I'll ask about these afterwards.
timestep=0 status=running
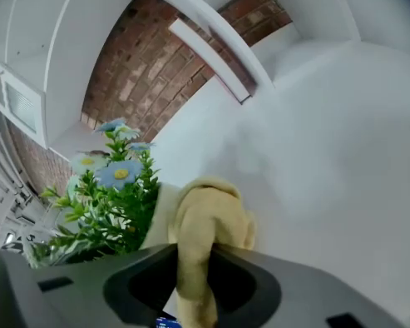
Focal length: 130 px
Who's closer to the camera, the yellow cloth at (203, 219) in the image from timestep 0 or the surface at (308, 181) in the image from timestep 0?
The yellow cloth at (203, 219) in the image from timestep 0.
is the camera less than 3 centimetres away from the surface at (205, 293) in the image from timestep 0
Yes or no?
No.
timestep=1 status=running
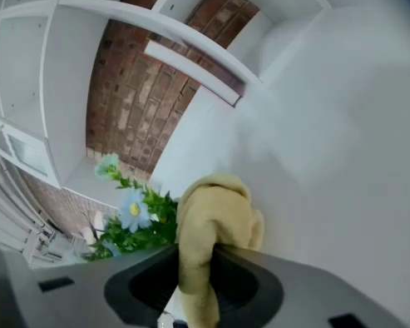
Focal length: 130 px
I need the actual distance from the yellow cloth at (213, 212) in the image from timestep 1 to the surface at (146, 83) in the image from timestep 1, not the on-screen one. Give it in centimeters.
60.0 centimetres.
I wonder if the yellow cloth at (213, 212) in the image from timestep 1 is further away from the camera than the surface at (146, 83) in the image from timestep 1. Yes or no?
No.
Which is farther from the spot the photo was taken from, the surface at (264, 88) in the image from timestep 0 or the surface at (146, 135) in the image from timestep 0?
The surface at (146, 135) in the image from timestep 0.
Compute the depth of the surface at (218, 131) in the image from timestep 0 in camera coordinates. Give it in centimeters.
32.2 centimetres.
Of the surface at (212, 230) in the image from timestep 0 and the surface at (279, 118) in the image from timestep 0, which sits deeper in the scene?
The surface at (279, 118) in the image from timestep 0.
